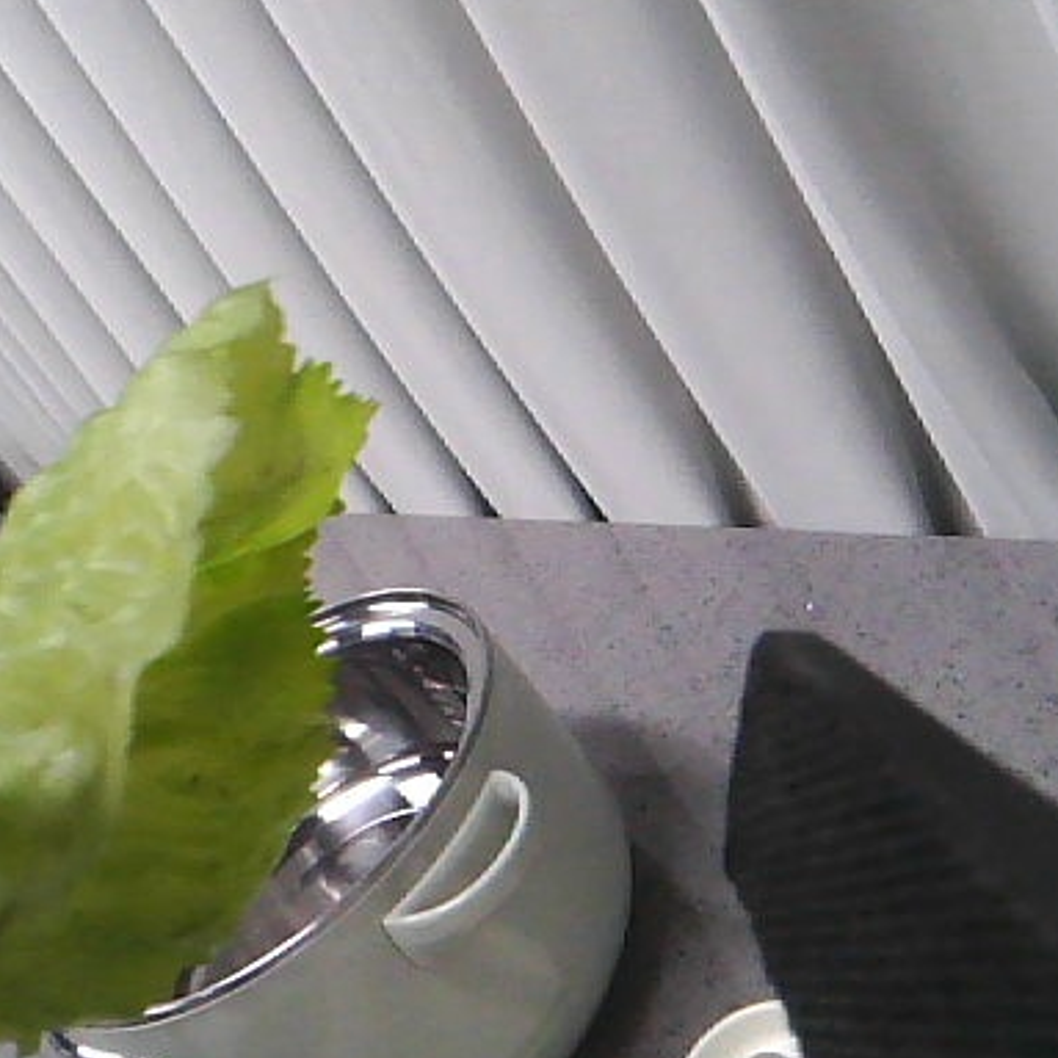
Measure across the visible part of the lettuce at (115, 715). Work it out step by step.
Real size ≈ 7.7 cm
Edges: (71, 1022), (170, 344)
Size in pixels = sqrt((170 - 71)^2 + (1022 - 344)^2) = 685 px
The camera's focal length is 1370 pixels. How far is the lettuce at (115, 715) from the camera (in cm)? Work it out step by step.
Distance from the camera = focal length * real size / size in pixels = 1370 * 7.7 / 685 = 15.4 cm
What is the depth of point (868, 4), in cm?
55.7
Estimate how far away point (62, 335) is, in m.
1.36
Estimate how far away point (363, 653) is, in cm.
67.5
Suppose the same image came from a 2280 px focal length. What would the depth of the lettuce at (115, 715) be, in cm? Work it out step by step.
Distance from the camera = focal length * real size / size in pixels = 2280 * 7.7 / 685 = 25.6 cm
